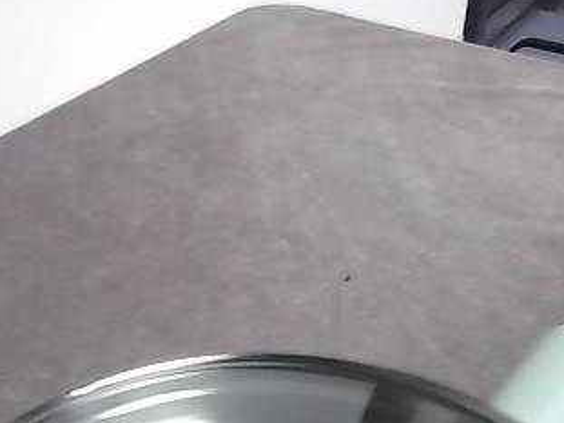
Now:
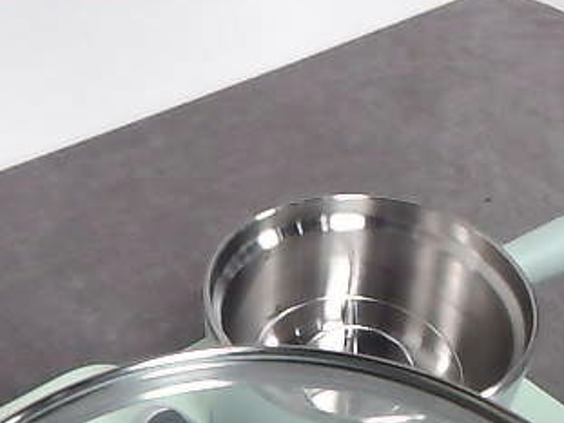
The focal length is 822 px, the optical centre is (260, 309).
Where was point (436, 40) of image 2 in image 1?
[213, 70]
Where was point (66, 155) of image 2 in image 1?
out of view
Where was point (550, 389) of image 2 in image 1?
out of view
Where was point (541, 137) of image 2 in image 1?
[384, 174]
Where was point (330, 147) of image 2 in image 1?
[102, 240]
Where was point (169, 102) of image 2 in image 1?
out of view
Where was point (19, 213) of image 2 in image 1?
out of view
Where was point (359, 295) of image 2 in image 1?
out of view
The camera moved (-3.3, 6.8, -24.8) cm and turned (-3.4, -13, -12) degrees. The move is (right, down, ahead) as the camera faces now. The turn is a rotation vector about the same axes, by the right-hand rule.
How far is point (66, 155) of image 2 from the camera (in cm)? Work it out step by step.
Match in image 1: out of view, so can't triangulate
Depth ≈ 73.0 cm
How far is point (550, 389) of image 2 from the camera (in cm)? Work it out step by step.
Match in image 1: out of view, so can't triangulate
Depth ≈ 53.8 cm
